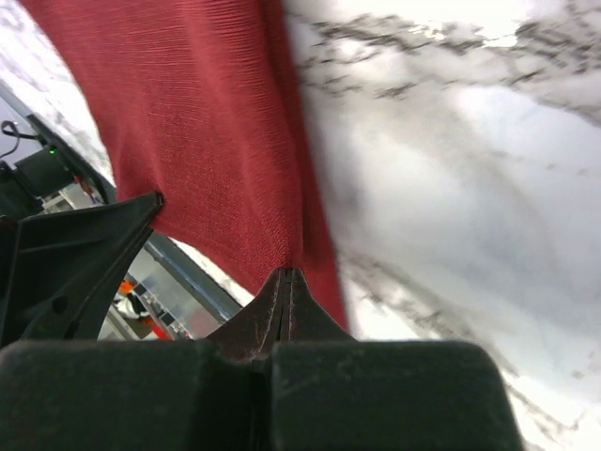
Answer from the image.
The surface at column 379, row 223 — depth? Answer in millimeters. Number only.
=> 147
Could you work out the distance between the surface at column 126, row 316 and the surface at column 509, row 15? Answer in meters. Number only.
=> 2.423
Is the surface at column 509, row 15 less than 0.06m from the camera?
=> no
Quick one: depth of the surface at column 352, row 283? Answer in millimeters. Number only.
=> 190
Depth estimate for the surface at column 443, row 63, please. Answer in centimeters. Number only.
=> 9.1
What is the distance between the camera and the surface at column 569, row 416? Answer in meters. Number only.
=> 0.138
